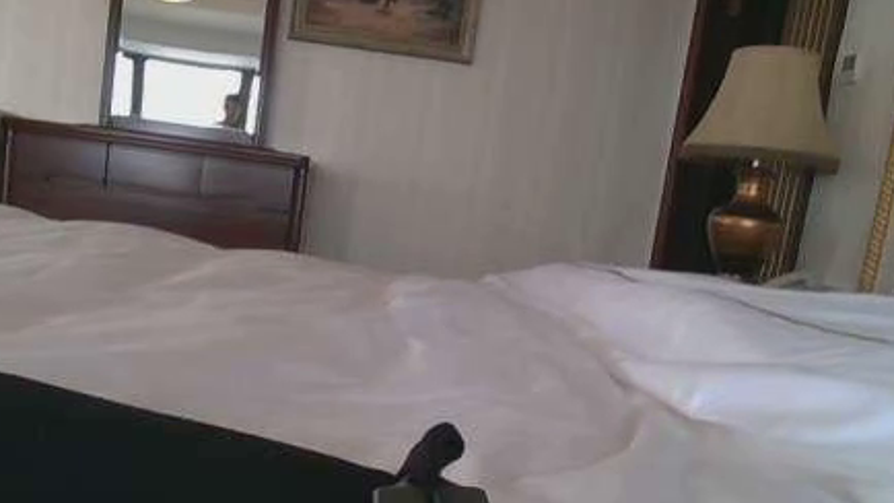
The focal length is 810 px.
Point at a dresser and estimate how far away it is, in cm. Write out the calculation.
Position in the image: (215, 194)
Edge pixels: (7, 166), (303, 205)
Size in pixels = sqrt((303 - 7)**2 + (205 - 166)**2) = 299 px
Actual size ~ 112.3 cm
Depth = focal length * actual size / size in pixels = 810 * 112.3 / 299 = 304.2 cm
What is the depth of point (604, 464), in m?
0.434
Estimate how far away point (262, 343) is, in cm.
64.2
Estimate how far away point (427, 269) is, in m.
3.653
